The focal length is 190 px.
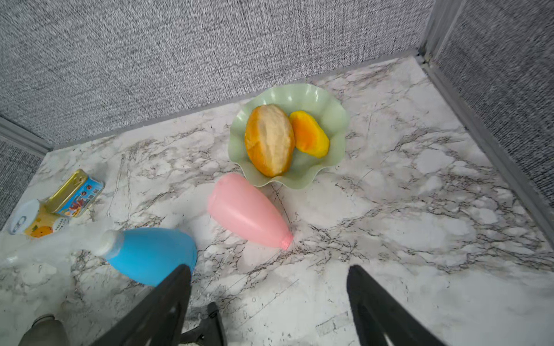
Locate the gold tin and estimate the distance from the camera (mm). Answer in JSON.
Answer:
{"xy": [75, 192], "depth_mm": 451}

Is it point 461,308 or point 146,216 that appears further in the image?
point 146,216

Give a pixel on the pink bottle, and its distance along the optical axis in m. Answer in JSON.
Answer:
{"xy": [245, 209], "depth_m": 0.298}

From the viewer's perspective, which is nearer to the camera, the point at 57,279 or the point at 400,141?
the point at 400,141

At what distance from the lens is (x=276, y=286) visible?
30.2 centimetres

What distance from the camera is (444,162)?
1.080ft

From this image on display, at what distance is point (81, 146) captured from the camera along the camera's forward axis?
618 millimetres

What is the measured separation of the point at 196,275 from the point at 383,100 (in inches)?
19.46

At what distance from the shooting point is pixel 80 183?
18.02 inches

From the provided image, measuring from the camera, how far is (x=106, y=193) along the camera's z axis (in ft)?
1.610

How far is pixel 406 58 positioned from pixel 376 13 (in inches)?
5.04

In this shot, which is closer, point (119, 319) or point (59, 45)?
point (119, 319)

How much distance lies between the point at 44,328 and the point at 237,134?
17.79 inches

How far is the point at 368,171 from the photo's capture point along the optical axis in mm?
352

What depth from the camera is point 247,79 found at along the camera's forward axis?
0.506 m

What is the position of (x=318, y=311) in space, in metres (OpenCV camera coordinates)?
(0.070, 0.191, 0.275)

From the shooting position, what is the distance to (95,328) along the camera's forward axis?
1.106ft

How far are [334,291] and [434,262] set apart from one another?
0.143 meters

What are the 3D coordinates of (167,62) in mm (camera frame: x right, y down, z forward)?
(-245, -237, 463)

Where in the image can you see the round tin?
(26, 221)
